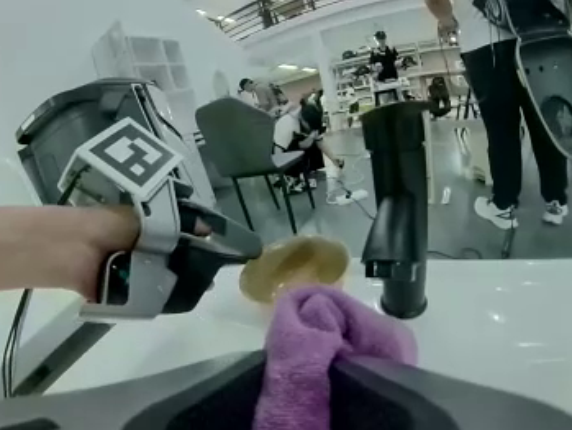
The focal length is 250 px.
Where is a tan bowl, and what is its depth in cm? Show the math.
Location: (302, 260)
Edge pixels: (240, 282), (347, 253)
Apparent size = √((347 − 240)² + (282 − 253)²) = 111 px
Physical size ≈ 11.8 cm
Distance from the camera = focal length × physical size ÷ apparent size = 250 × 11.8 ÷ 111 = 26.6 cm
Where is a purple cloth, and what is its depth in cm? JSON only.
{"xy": [320, 325], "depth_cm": 9.7}
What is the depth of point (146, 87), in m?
0.919
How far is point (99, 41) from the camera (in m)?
1.378
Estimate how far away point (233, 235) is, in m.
0.242
